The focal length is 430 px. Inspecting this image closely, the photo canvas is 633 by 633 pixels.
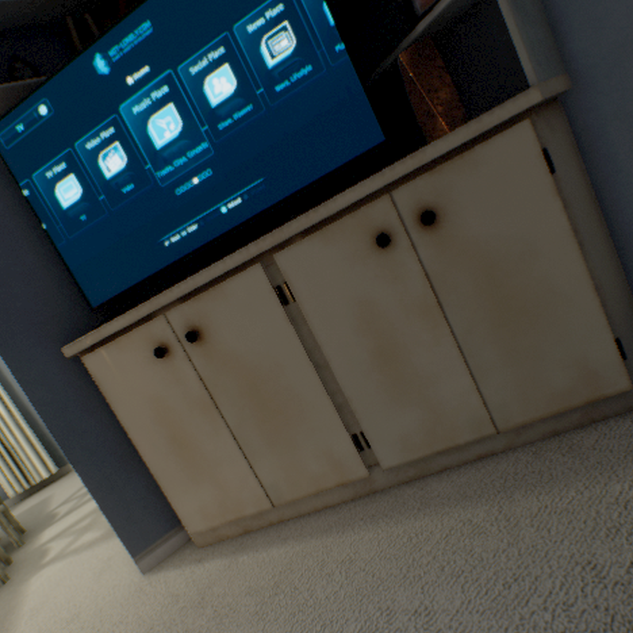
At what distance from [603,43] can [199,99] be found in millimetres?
1122

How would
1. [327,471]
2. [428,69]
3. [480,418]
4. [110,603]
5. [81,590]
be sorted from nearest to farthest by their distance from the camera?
[428,69] → [480,418] → [327,471] → [110,603] → [81,590]

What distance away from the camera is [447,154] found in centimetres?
121

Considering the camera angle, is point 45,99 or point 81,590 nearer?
point 45,99

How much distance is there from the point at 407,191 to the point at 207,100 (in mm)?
711

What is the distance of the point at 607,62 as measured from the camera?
1088mm

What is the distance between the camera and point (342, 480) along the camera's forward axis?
4.82 feet

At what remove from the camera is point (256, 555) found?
146cm

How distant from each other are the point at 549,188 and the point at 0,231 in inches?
73.8

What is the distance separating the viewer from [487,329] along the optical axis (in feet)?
4.13

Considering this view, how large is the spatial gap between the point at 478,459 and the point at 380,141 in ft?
3.43

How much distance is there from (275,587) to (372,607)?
1.21 ft

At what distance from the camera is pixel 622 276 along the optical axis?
1255 millimetres

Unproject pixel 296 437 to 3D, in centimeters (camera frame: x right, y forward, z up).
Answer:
(-7, 147, -42)

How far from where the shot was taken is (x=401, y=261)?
1.27 meters

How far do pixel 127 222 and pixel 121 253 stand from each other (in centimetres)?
12

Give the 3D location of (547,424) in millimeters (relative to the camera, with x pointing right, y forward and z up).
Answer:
(711, 1302, -333)

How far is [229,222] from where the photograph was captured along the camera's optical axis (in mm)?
1490

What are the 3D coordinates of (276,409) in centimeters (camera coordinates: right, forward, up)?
(-14, 146, -32)

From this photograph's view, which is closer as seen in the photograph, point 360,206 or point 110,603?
point 360,206

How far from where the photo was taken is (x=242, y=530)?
1634mm

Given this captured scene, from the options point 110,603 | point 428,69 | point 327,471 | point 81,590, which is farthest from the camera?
point 81,590

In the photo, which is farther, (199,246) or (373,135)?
(199,246)
